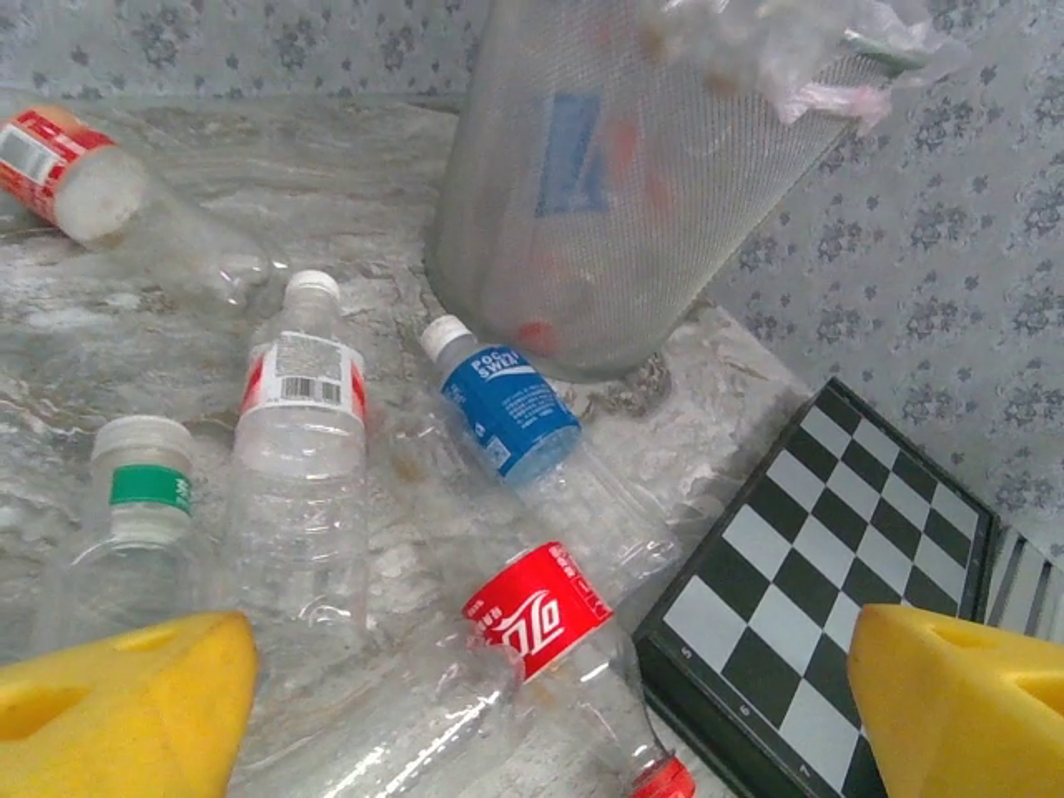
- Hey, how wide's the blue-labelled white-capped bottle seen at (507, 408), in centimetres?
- 5.2 cm
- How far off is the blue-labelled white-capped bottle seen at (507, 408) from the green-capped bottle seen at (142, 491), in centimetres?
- 18.4 cm
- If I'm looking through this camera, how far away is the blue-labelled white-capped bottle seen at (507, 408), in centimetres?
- 37.3 cm
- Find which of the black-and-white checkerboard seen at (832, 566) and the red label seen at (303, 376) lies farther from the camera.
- the black-and-white checkerboard
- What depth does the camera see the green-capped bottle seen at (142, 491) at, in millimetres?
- 270 mm
